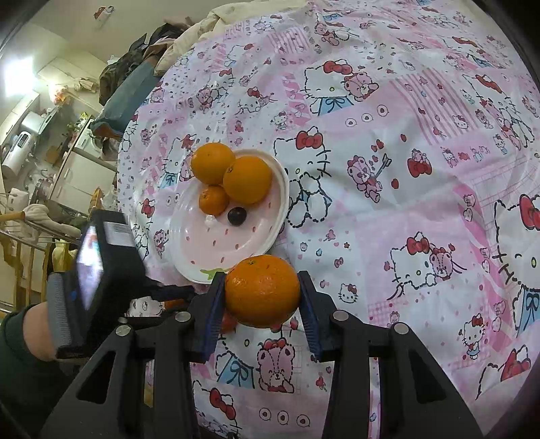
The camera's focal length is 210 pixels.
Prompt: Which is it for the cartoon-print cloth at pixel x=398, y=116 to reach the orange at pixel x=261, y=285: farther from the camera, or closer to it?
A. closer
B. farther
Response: A. closer

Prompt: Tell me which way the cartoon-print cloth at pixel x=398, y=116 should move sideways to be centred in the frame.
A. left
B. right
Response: A. left

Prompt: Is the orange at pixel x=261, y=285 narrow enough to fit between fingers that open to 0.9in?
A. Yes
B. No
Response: B. No

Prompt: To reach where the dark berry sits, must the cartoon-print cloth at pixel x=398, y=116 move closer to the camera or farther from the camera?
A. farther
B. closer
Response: A. farther

